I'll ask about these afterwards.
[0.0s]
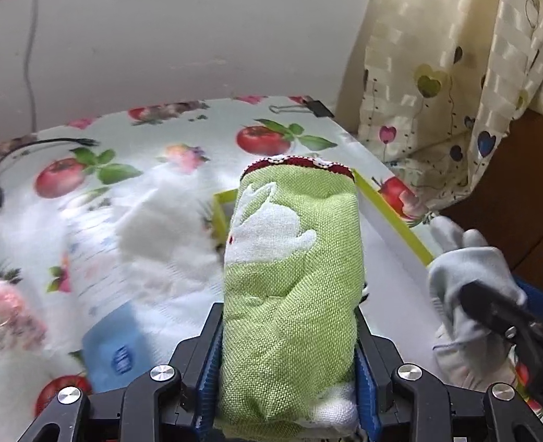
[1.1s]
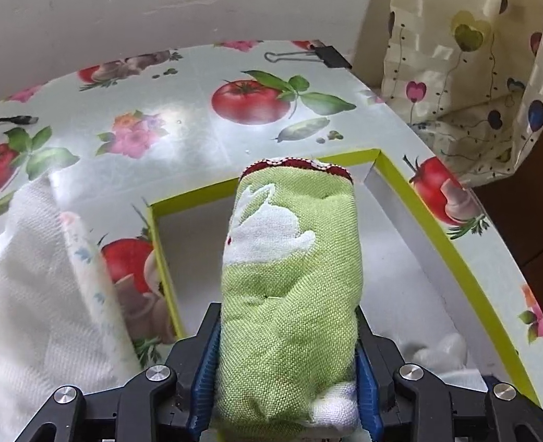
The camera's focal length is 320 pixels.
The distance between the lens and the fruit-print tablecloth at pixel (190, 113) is 0.248 meters.
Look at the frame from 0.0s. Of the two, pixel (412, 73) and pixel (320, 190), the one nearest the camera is pixel (320, 190).
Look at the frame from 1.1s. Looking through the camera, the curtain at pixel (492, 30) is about 0.360 meters away.
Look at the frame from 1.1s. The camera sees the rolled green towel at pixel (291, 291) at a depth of 0.097 meters.
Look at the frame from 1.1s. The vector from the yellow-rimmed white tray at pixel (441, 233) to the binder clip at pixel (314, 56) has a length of 0.254 meters.
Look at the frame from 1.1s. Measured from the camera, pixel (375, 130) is 0.263 meters away.
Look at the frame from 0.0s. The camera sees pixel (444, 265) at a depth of 0.158 meters.
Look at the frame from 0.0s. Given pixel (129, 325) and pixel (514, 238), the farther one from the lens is pixel (514, 238).
